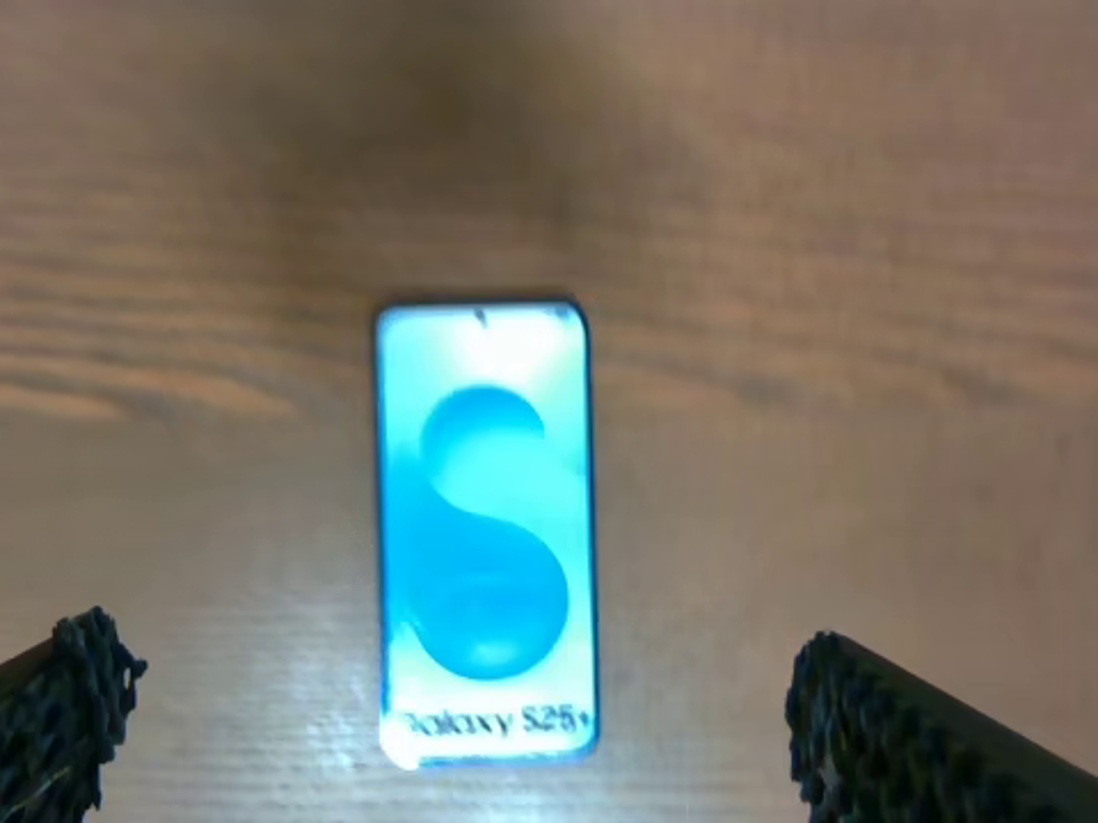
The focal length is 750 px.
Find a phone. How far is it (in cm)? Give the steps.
Location: (490, 684)
Endpoints: (480, 301), (490, 759)
Size in the image = sqrt((490 - 480)^2 + (759 - 301)^2) = 458 px
Physical size: about 15.9 cm
Depth = focal length * physical size / size in the image = 750 * 15.9 / 458 = 26.0 cm
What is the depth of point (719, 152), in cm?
27.4
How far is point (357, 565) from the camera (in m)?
0.263
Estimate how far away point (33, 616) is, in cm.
25.6
